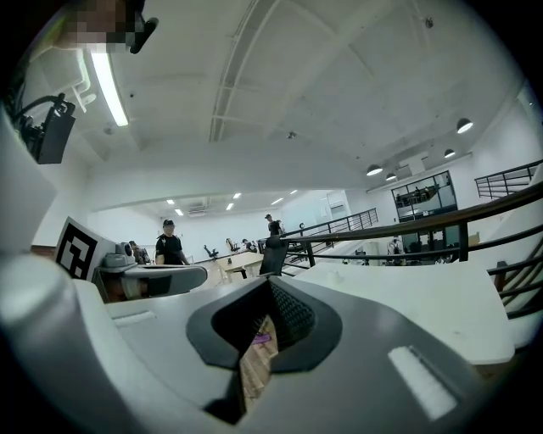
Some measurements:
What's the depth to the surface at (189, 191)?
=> approximately 7.5 feet
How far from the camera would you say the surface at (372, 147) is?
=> approximately 12.5 feet
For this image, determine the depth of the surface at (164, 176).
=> approximately 6.9 feet
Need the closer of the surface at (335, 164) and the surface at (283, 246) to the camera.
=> the surface at (283, 246)
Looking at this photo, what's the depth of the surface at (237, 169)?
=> approximately 9.3 feet
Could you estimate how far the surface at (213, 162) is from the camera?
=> approximately 8.6 feet
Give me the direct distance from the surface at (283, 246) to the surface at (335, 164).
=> approximately 14.4 feet
